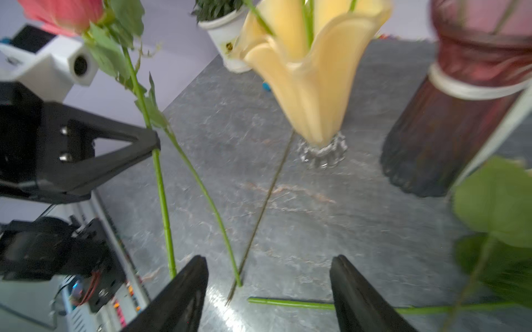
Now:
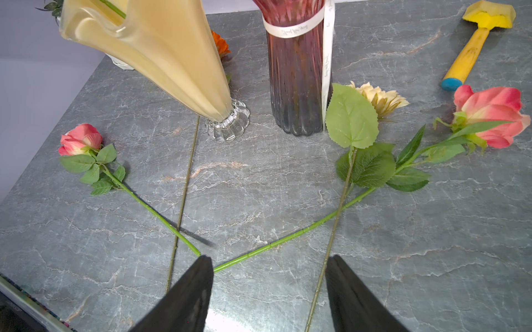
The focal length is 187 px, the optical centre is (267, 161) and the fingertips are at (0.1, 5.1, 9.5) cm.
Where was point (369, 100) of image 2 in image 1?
out of view
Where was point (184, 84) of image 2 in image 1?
[310, 112]
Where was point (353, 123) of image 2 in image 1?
[502, 208]
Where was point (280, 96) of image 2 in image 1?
[403, 145]
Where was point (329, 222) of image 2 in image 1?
[435, 316]
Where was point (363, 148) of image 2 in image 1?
[509, 245]
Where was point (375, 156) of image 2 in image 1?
[522, 260]
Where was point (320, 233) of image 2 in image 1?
[417, 324]
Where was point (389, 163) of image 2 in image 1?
out of view
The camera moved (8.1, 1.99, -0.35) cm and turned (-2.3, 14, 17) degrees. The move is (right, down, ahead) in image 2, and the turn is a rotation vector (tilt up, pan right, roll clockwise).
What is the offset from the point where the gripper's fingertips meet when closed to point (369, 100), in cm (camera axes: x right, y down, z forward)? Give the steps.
Same point in image 1: out of view, so can't triangulate
Depth ≈ 25.3 cm
Right of the camera ≈ 13.9 cm
Down from the camera ≈ -7.6 cm
From the fingertips = (right, down, depth) - fingertips = (13.9, -7.6, 25.3) - (0.1, 5.1, 9.5) = (13.8, -12.7, 15.8) cm
Would closing now pinch that exact spot? no
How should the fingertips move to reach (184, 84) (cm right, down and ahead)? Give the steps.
Same point in image 1: (310, 112)
Lens distortion: small
Without the rotation = (310, 112) rotated by (2.3, -14, -17) degrees = (247, 101)
Shift in x = 247 - 184 = 63 px
Pixels from centre = 247 - 267 = -20 px
Depth = (focal length · move right - pixels from centre · move ahead) / shift = (187 · 8.1 - (-20) · (-0.35)) / 63 = (1514.7 - 7) / 63 = 1507.7 / 63 = 23.9 cm
Right of the camera ≈ -10.6 cm
Down from the camera ≈ -9.2 cm
From the fingertips = (right, down, depth) - fingertips = (-10.6, -9.2, 23.9) - (0.1, 5.1, 9.5) = (-10.7, -14.3, 14.4) cm
Would closing now pinch that exact spot? no
